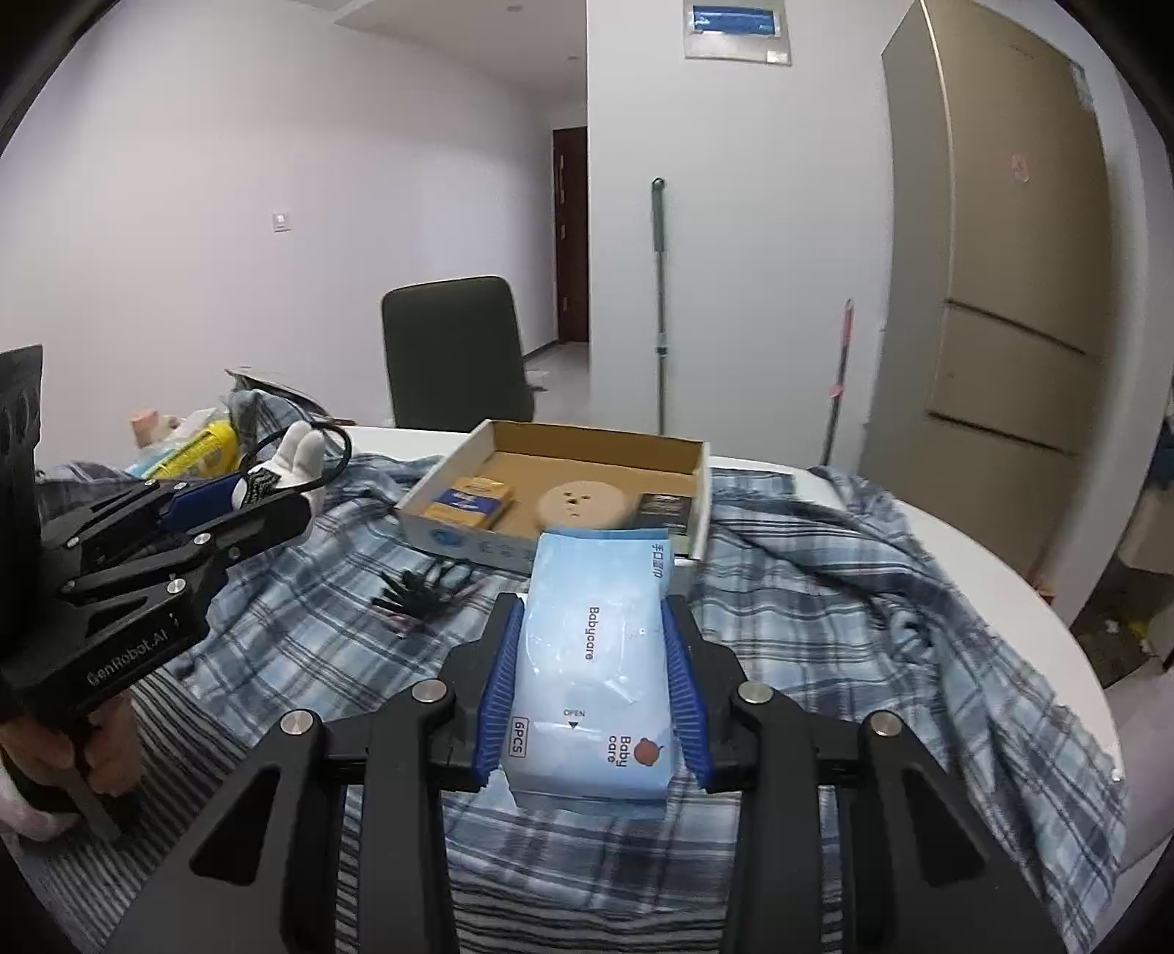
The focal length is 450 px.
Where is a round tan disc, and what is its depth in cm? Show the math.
Pixel: (584, 503)
Opposite edges: (536, 504), (629, 504)
Size in the image = 629 - 536 = 93 px
Real size ≈ 8.2 cm
Distance from the camera = focal length · real size / size in the image = 450 · 8.2 / 93 = 39.7 cm
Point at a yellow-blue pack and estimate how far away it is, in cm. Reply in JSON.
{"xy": [470, 500], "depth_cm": 39.7}
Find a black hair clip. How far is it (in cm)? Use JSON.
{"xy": [426, 588], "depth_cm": 29.3}
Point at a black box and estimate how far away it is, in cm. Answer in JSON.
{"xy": [665, 511], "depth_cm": 35.9}
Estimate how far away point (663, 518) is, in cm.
35.1
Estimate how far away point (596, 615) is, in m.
0.114
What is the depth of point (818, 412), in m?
1.310
